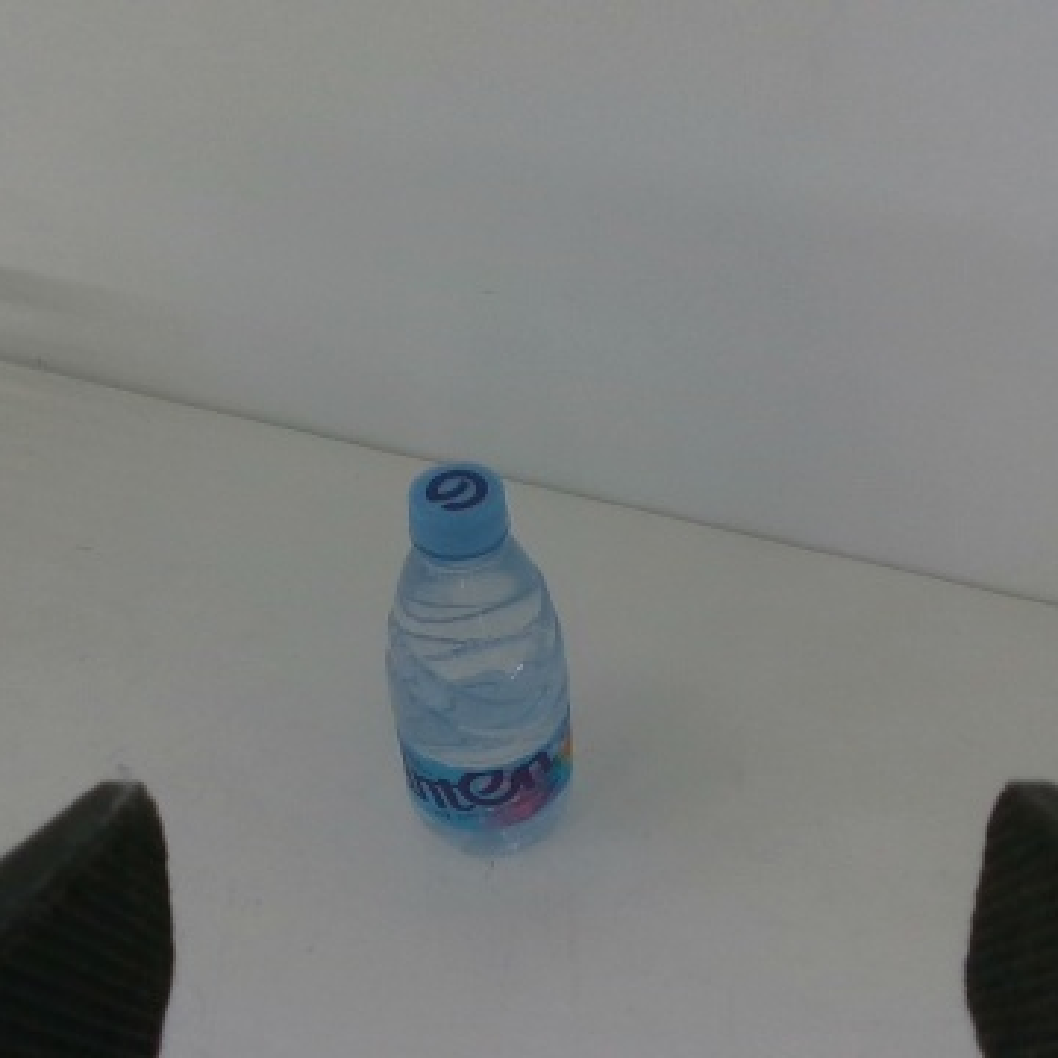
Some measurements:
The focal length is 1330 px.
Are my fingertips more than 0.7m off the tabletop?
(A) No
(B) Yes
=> A
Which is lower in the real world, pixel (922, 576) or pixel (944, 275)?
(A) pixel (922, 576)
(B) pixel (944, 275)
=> A
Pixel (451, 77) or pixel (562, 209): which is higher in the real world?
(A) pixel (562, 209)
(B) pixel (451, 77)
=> B
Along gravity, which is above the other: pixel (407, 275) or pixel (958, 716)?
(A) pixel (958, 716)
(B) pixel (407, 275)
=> B
